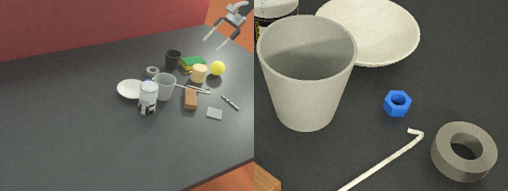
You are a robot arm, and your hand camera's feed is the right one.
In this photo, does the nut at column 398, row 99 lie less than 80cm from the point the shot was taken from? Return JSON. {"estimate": true}
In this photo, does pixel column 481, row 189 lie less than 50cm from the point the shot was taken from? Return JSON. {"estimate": true}
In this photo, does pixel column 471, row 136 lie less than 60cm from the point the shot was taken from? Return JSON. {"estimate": true}
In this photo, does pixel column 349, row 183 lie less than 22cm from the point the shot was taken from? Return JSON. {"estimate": false}
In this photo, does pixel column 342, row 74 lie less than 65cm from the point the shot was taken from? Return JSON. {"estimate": true}
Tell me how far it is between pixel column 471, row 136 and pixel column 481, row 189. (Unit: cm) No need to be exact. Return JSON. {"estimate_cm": 5}
